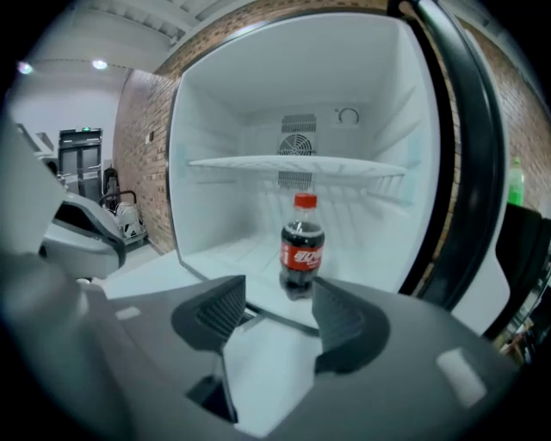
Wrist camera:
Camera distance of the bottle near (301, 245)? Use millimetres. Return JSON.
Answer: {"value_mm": 153}
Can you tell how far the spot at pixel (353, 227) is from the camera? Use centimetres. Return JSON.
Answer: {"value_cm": 28.8}
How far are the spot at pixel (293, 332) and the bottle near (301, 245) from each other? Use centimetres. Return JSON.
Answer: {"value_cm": 16.2}
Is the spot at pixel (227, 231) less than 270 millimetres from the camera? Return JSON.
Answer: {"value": false}
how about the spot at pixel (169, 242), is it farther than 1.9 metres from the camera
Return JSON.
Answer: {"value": false}
